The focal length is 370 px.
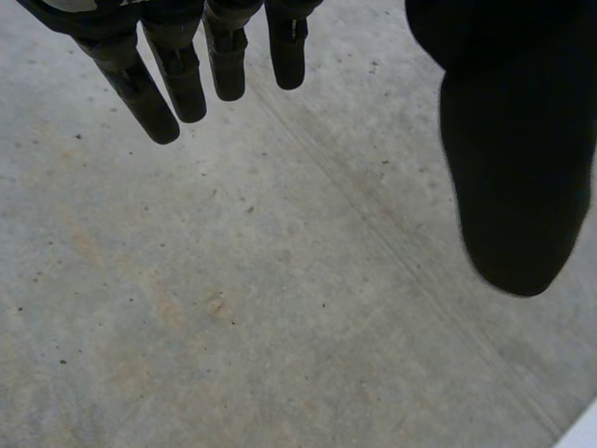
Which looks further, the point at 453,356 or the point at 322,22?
the point at 322,22

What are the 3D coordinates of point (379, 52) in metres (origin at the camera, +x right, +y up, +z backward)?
(0.136, 0.298, -0.623)

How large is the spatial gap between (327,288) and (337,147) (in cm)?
21.8

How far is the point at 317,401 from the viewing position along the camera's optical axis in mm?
465

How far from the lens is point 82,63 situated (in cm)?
59.0

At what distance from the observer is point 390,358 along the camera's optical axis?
484 mm

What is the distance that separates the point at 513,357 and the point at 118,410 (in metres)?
0.520

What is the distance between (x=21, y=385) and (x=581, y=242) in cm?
79.9

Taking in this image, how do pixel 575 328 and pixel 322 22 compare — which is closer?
pixel 575 328

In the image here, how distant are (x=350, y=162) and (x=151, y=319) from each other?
0.361 m

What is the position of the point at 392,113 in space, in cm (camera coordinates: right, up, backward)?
(15.0, 18.4, -59.1)

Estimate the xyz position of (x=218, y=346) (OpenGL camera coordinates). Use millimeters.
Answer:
(-106, -157, -479)

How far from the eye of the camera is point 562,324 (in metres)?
0.509

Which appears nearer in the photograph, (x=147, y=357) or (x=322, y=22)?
(x=147, y=357)

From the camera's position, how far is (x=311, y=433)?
45.4 cm

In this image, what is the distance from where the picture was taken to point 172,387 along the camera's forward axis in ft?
1.517

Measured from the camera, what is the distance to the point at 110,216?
20.60 inches

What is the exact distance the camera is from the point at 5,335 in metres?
0.475

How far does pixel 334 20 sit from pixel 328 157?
0.267 meters

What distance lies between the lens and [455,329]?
49.9cm

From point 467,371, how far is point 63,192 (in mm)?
620
